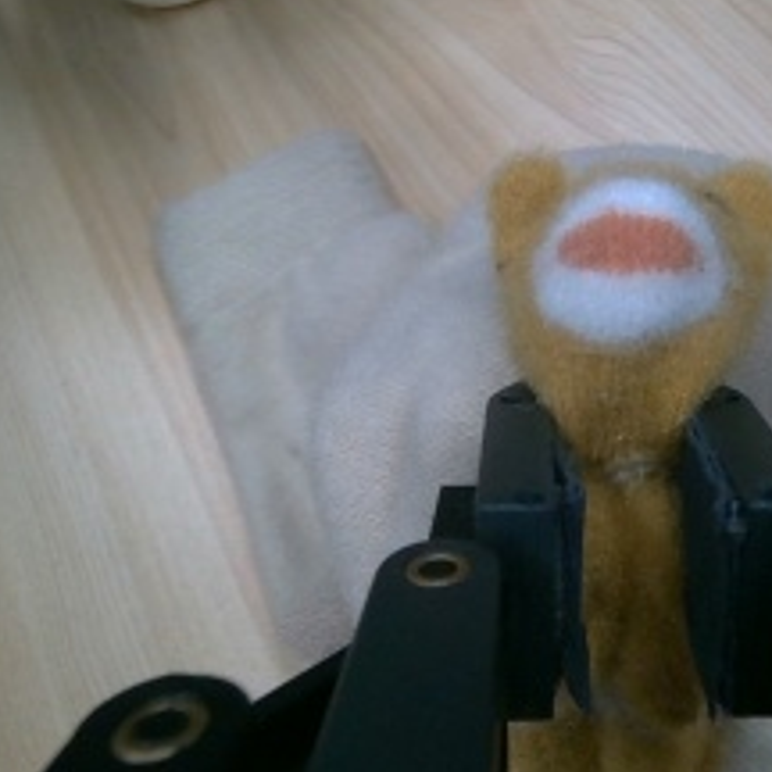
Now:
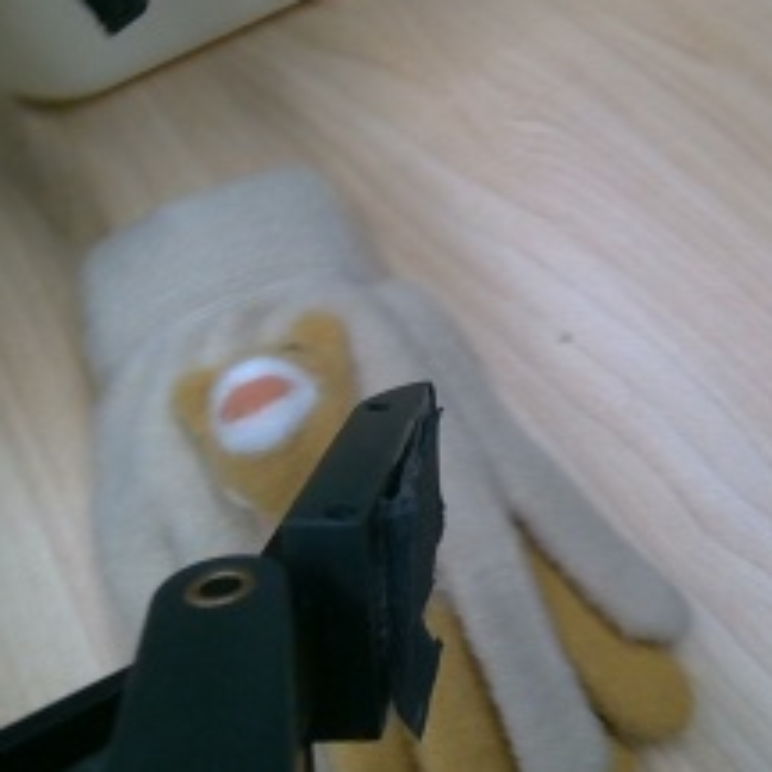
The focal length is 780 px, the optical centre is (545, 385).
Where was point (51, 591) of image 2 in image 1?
[170, 454]
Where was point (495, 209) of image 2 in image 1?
[558, 129]
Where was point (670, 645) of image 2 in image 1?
hidden
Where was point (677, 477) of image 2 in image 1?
hidden
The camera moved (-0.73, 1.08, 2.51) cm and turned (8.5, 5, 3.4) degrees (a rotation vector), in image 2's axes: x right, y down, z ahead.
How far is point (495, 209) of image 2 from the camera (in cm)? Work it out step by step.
In image 1: (558, 129)
Lens distortion: small
Corrected for the turn = (558, 129) rotated by (-8.5, -5, -3.4) degrees = (479, 253)
Shift in y = 253 - 209 = 44 px
Pixels from centre = 253 - 385 = -132 px
Depth = (focal length * move down - pixels from centre * move ahead) / shift = (780 * 1.08 - (-132) * 2.51) / 44 = (842.4 - (-331.32)) / 44 = 1173.72 / 44 = 26.7 cm
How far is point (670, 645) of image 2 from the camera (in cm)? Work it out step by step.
In image 1: hidden, so can't triangulate
Depth by eye ~ 19.4 cm
